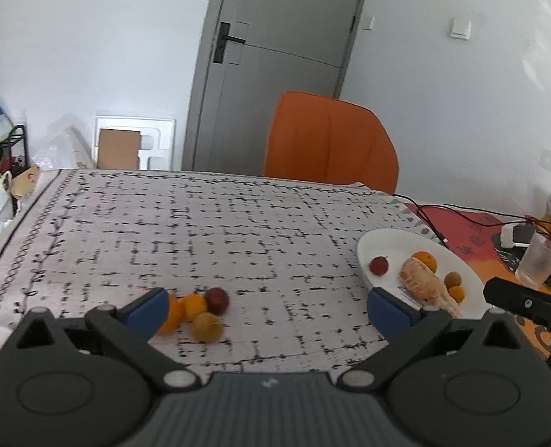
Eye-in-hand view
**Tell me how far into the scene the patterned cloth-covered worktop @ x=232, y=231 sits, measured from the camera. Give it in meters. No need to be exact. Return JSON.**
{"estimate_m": 0.40}

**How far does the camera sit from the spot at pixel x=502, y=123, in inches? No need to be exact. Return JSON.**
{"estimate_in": 31}

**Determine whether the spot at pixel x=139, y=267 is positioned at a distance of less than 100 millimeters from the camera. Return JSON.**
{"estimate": false}

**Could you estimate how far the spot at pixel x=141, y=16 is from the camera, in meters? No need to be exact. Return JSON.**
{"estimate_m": 1.21}

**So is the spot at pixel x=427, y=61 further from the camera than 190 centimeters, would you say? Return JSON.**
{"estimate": false}

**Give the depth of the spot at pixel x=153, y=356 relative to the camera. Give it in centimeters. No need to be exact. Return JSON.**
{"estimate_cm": 7}

